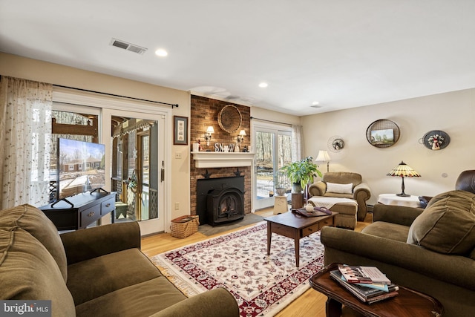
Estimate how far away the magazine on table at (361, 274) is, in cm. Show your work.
Opposite edges: (338, 265), (390, 283)
Actual size ≈ 35.7 cm
Apparent size = √((390 − 338)² + (283 − 265)²) = 55 px
Focal length ≈ 220 px
Depth = focal length × actual size ÷ apparent size = 220 × 35.7 ÷ 55 = 142.8 cm
